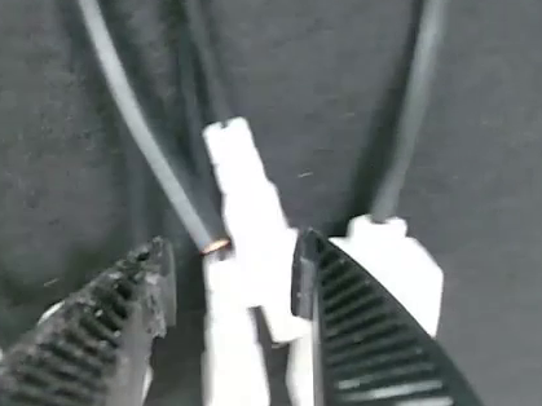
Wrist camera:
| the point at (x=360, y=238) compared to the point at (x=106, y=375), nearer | point at (x=106, y=375) |
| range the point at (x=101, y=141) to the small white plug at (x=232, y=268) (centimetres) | 4 |
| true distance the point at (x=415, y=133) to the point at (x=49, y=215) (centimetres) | 9 |
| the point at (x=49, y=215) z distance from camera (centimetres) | 14 |
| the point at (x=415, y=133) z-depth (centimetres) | 15 |
